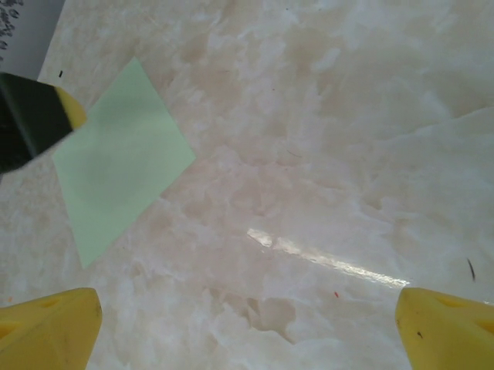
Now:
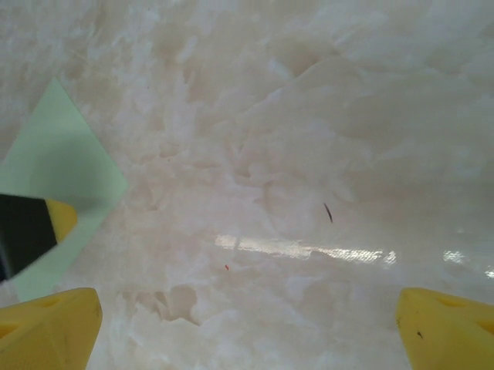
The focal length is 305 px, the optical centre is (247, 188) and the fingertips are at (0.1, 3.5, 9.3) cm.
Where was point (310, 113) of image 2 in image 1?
[466, 160]
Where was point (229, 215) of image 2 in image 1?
[349, 242]
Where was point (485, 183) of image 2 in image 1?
out of view
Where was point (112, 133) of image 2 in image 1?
[223, 126]
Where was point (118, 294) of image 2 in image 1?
[205, 288]
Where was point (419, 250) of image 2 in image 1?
out of view
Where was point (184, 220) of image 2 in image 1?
[294, 234]
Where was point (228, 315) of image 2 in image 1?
[329, 343]
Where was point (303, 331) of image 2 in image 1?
out of view
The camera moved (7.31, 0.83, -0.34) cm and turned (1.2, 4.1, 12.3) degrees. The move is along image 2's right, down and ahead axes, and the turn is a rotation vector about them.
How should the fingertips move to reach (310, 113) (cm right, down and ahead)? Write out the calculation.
Same point in image 1: (466, 160)
Lens distortion: small
Corrected for the turn = (466, 160) rotated by (-1.2, -4.1, -12.3) degrees = (424, 126)
Disparity in x = 424 - 310 = 114 px
Pixels from centre = 424 - 247 = 177 px
Depth = (focal length * move right - pixels from centre * move ahead) / disparity = (305 * 7.31 - 177 * (-0.34)) / 114 = (2229.55 - (-60.18)) / 114 = 2289.73 / 114 = 20.1 cm
Right of the camera = (x - centre x) * depth / focal length = (310 - 247) * 20.1 / 305 = 4.2 cm
Down from the camera = (y - centre y) * depth / focal length = (113 - 188) * 20.1 / 305 = -4.9 cm
From the fingertips = (right, down, depth) - fingertips = (4.2, -4.9, 20.1) - (0.1, 3.5, 9.3) = (4.1, -8.4, 10.8) cm
Is that point where the fingertips would close? no
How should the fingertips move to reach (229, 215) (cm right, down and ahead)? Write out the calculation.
Same point in image 1: (349, 242)
Lens distortion: small
Corrected for the turn = (349, 242) rotated by (-1.2, -4.1, -12.3) degrees = (335, 227)
Disparity in x = 335 - 229 = 106 px
Pixels from centre = 335 - 247 = 88 px
Depth = (focal length * move right - pixels from centre * move ahead) / disparity = (305 * 7.31 - 88 * (-0.34)) / 106 = (2229.55 - (-29.92)) / 106 = 2259.47 / 106 = 21.3 cm
Right of the camera = (x - centre x) * depth / focal length = (229 - 247) * 21.3 / 305 = -1.3 cm
Down from the camera = (y - centre y) * depth / focal length = (215 - 188) * 21.3 / 305 = 1.9 cm
From the fingertips = (right, down, depth) - fingertips = (-1.3, 1.9, 21.3) - (0.1, 3.5, 9.3) = (-1.4, -1.6, 12.0) cm
Is that point where the fingertips would close? no
